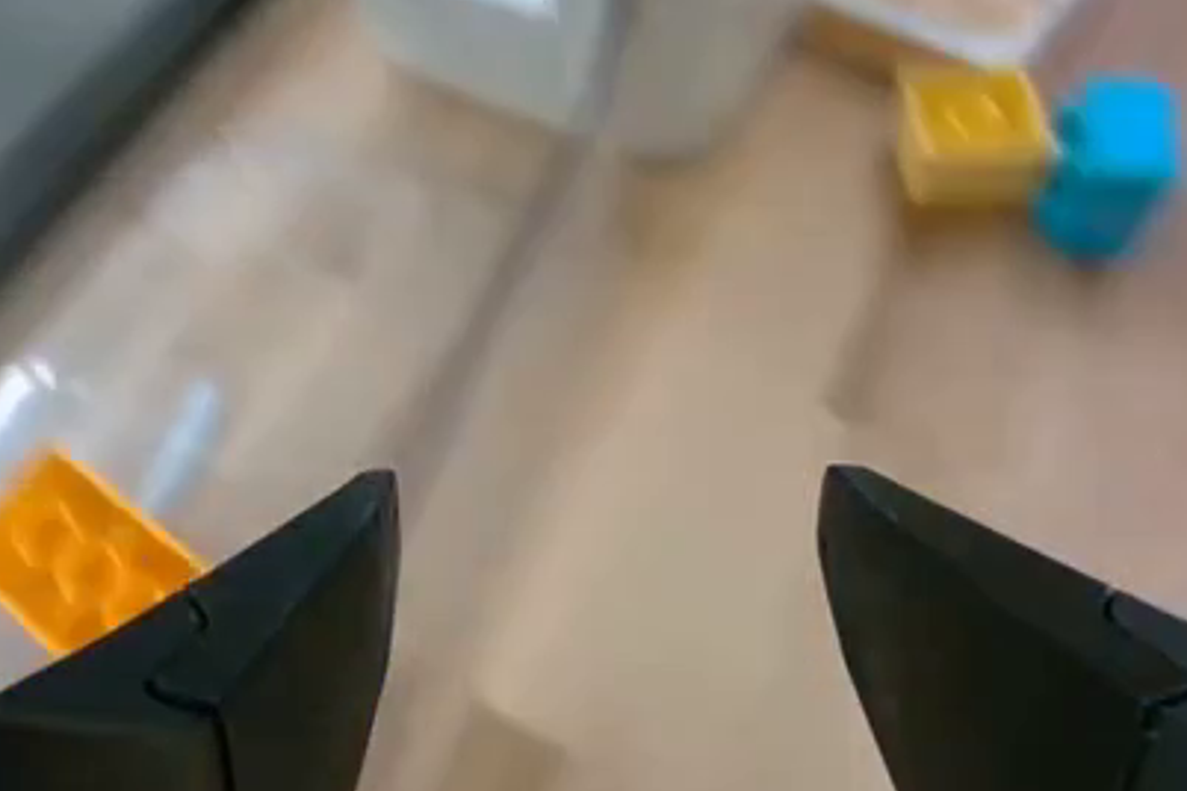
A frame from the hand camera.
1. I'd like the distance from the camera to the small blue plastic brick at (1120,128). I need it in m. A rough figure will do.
Around 0.23 metres.
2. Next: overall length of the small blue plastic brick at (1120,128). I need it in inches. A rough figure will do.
Maybe 2 inches.
